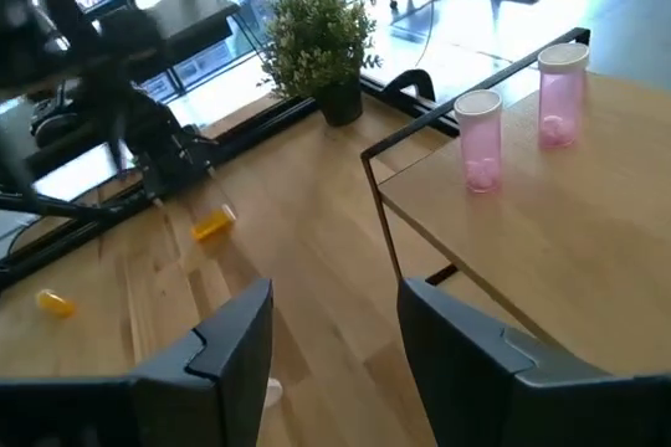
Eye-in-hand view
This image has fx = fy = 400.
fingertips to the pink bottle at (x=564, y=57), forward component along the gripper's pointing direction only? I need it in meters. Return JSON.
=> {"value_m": 0.161}
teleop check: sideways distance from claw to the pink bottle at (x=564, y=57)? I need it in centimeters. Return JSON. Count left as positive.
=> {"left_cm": -14.3}
